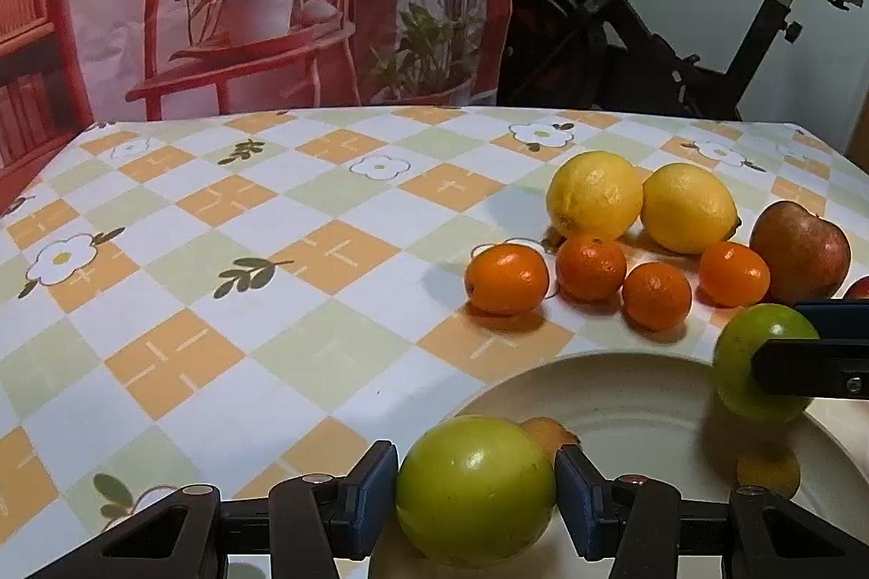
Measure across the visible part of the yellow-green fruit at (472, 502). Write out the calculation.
Real span ≈ 4.3 cm
Edge pixels: (452, 565), (500, 417)
Span in pixels = √((500 - 452)² + (565 - 417)²) = 156 px
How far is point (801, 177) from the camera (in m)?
0.468
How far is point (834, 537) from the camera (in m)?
0.069
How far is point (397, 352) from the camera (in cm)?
25.3
